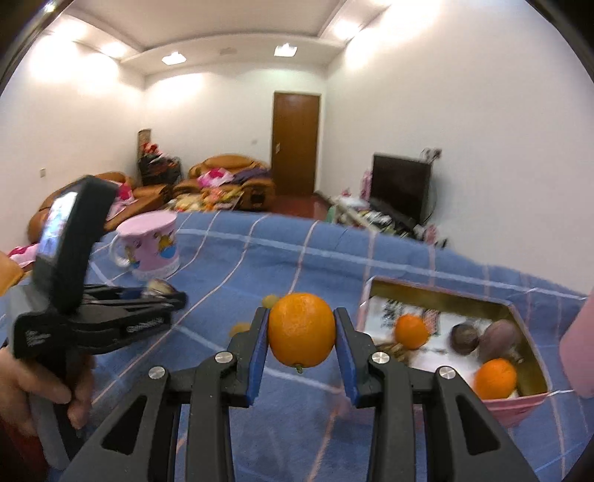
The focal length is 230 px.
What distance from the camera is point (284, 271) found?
0.309 metres

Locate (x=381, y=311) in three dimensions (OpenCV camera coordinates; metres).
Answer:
(0.095, 0.065, 0.247)

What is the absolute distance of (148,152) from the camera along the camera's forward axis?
3.041m

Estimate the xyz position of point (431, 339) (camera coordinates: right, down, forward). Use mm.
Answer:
(146, 94, 210)

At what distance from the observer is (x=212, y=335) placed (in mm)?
210

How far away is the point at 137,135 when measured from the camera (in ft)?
10.297

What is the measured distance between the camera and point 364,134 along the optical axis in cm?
234.6

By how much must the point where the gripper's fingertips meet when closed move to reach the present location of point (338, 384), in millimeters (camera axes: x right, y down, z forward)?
(32, 74, 42)

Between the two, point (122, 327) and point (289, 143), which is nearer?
point (122, 327)

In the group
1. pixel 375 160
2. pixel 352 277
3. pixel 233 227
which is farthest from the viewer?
pixel 375 160

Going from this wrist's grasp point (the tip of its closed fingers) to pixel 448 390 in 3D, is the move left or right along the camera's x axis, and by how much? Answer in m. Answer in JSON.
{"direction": "right", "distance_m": 0.046}

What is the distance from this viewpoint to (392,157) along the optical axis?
1594 mm

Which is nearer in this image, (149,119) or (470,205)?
(470,205)

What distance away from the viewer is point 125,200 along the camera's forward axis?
2.191 metres

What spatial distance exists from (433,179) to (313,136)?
10.252ft

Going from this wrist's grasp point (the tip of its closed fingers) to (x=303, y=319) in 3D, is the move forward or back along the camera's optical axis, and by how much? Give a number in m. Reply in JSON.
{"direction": "back", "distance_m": 0.029}

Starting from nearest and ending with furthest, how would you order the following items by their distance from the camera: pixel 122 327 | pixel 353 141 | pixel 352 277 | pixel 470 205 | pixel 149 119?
pixel 122 327
pixel 352 277
pixel 470 205
pixel 353 141
pixel 149 119

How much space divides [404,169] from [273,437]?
174.6cm

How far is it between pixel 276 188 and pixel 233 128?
143.8 cm

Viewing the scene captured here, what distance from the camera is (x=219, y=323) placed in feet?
0.743

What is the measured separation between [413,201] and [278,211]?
2298mm

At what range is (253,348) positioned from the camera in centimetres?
8.1

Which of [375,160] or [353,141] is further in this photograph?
[353,141]

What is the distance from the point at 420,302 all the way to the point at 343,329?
0.194 meters

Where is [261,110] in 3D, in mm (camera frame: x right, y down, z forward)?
(-693, -2636, 3519)

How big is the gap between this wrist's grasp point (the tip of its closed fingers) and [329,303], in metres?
0.145

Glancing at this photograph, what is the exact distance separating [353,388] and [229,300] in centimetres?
22.5
